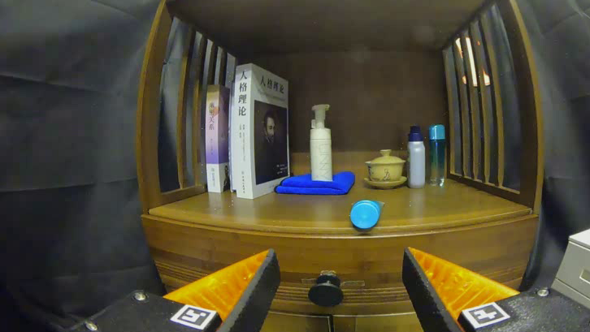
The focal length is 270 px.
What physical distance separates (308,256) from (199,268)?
0.516ft

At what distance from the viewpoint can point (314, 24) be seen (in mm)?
452

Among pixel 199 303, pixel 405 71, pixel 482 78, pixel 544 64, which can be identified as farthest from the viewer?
pixel 544 64

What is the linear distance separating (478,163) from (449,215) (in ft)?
0.71

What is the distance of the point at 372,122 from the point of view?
615mm

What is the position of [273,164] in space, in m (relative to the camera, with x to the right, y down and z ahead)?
(-0.044, -0.003, 0.536)

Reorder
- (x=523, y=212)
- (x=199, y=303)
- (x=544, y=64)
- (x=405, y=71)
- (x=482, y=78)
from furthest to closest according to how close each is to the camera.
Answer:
1. (x=544, y=64)
2. (x=405, y=71)
3. (x=482, y=78)
4. (x=523, y=212)
5. (x=199, y=303)

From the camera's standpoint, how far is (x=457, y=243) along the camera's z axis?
254 mm

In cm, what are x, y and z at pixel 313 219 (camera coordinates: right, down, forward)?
(2.2, 7.9, 33.5)

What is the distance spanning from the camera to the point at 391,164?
48.7 centimetres

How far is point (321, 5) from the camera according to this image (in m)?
0.37

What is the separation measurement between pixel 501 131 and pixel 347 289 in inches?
13.72

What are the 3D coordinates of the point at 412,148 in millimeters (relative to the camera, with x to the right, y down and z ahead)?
(226, -35, 478)

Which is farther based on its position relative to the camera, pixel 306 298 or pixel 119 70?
pixel 119 70

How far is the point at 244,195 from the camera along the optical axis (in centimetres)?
46.7

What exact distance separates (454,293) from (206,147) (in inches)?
19.67

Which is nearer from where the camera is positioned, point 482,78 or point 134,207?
point 482,78

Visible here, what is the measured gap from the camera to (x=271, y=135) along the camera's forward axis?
1.740ft

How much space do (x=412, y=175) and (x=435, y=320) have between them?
0.44 meters

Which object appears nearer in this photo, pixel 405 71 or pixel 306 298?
pixel 306 298

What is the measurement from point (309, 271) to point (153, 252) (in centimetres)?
23.6

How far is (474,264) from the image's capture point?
0.25 meters

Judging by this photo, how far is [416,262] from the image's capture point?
0.12 metres
